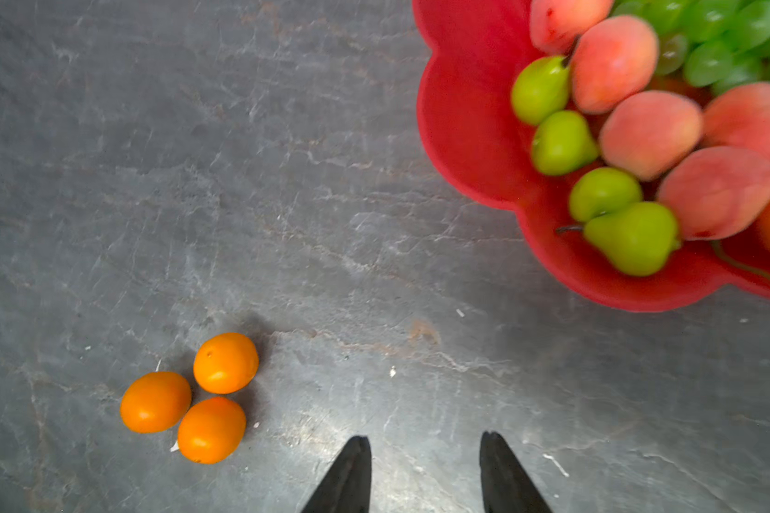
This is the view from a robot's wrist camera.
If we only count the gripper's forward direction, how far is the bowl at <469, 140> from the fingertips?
4.6 in
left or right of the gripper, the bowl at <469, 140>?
right
